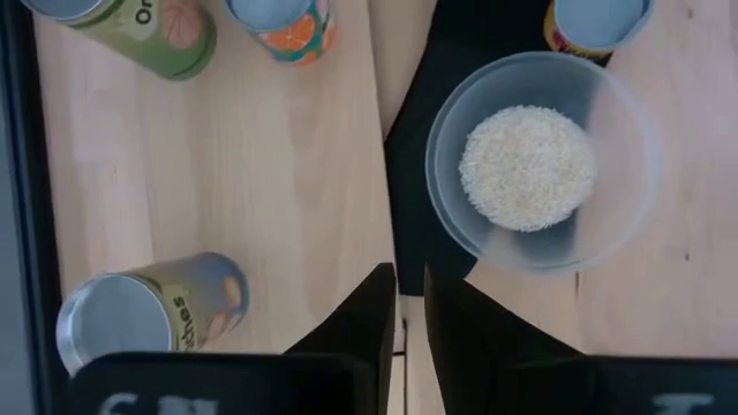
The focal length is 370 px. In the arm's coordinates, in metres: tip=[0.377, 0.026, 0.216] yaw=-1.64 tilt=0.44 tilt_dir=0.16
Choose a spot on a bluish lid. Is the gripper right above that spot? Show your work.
Bluish lid: pixel (597, 23)
Spot straight below the gripper: (412, 253)
Offset right in the image: about 0.137 m
Offset up in the image: about 0.169 m
Image right, in the arm's axes = (cos(yaw), sin(yaw)) = (cos(-1.64), sin(-1.64)) = (-0.069, -0.998)
Image up, in the arm's axes = (-sin(yaw), cos(yaw)) = (0.998, -0.069)
Move = offset right * image right + offset up * image up = 0.137 * (-0.069, -0.998) + 0.169 * (0.998, -0.069) = (0.159, -0.148) m
Goal = tip + move = (0.377, 0.026) + (0.159, -0.148) = (0.536, -0.122) m
Distance to move = sqrt(0.159^2 + (-0.148)^2) = 0.217 m
Lined up (within 0.02 m)? 0.217 >= 0.02, so no
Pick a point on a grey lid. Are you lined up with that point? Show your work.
Grey lid: pixel (113, 321)
Spot straight below the gripper: (412, 253)
Offset right in the image: about -0.159 m
Offset up in the image: about -0.032 m
Image right, in the arm's axes = (cos(yaw), sin(yaw)) = (cos(-1.64), sin(-1.64)) = (-0.069, -0.998)
Image up, in the arm's axes = (-sin(yaw), cos(yaw)) = (0.998, -0.069)
Move = offset right * image right + offset up * image up = -0.159 * (-0.069, -0.998) + (-0.032) * (0.998, -0.069) = (-0.021, 0.161) m
Goal = tip + move = (0.377, 0.026) + (-0.021, 0.161) = (0.356, 0.187) m
Distance to move = sqrt((-0.021)^2 + 0.161^2) = 0.162 m
Lined up (within 0.02 m)? 0.162 >= 0.02, so no
